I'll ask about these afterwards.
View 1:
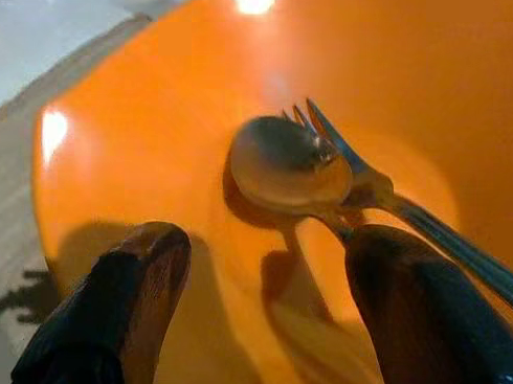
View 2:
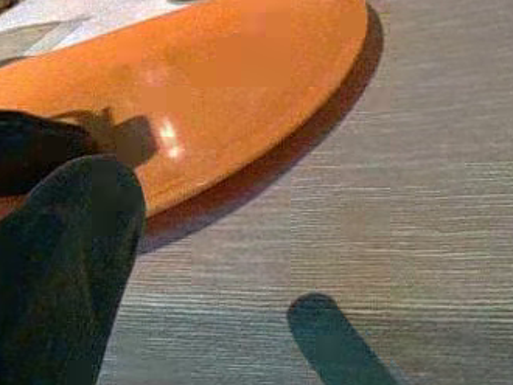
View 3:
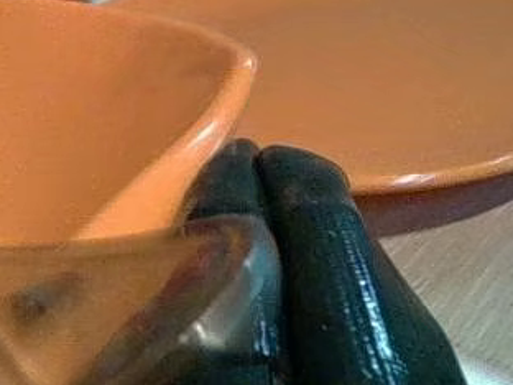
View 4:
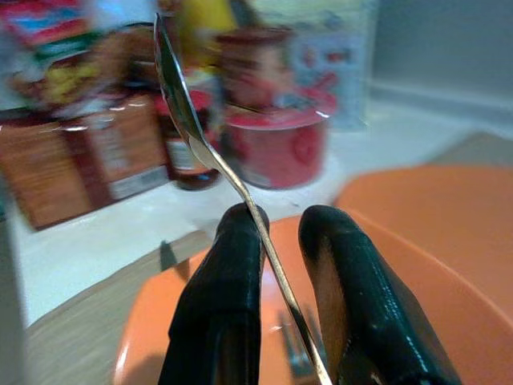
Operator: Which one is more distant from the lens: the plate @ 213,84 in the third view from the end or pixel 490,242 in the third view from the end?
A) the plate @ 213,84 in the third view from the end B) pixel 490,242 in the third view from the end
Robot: A) the plate @ 213,84 in the third view from the end
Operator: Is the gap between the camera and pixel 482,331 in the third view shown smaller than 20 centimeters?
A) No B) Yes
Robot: B) Yes
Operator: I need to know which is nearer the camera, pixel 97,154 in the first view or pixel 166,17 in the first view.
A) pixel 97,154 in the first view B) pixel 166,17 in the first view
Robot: A) pixel 97,154 in the first view
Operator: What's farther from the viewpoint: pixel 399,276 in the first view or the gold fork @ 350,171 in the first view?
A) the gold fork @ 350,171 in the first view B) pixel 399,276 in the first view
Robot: A) the gold fork @ 350,171 in the first view
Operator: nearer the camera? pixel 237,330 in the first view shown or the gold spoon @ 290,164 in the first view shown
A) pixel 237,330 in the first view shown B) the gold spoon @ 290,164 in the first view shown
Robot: A) pixel 237,330 in the first view shown
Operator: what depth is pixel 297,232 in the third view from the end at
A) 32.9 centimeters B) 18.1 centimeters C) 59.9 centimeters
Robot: B) 18.1 centimeters
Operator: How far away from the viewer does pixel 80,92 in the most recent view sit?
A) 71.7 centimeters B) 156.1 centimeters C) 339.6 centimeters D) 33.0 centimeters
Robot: D) 33.0 centimeters
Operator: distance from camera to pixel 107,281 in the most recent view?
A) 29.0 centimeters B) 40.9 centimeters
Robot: A) 29.0 centimeters
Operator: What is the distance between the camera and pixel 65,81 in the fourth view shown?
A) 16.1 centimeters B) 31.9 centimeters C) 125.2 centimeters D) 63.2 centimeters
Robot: B) 31.9 centimeters
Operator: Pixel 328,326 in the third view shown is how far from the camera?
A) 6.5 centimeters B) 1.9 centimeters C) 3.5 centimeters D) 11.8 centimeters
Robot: A) 6.5 centimeters
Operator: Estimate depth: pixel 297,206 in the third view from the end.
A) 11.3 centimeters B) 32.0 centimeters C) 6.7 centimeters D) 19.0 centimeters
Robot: D) 19.0 centimeters
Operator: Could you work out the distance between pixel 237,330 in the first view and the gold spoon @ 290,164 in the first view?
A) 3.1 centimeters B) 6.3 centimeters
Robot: B) 6.3 centimeters
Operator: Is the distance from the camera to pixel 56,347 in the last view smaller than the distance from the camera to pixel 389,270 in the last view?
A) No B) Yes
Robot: A) No
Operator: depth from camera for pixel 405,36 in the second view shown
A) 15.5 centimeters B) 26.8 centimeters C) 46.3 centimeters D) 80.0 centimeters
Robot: B) 26.8 centimeters
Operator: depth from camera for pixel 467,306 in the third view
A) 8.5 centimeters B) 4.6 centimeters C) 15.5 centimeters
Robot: C) 15.5 centimeters
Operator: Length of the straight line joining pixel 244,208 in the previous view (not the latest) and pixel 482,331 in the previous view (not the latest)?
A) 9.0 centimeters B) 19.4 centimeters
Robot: A) 9.0 centimeters
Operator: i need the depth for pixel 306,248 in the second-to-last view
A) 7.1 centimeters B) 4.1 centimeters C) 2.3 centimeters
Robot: A) 7.1 centimeters
